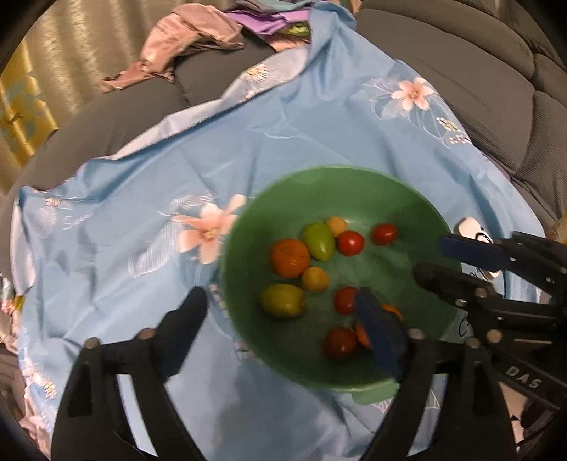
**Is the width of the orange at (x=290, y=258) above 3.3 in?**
nope

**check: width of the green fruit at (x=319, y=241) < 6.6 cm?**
yep

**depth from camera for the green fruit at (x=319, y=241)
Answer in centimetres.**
22.6 cm

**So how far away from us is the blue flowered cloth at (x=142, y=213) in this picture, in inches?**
12.4 in

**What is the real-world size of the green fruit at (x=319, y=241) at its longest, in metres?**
0.044 m

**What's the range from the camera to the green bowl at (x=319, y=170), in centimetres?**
21.9 cm

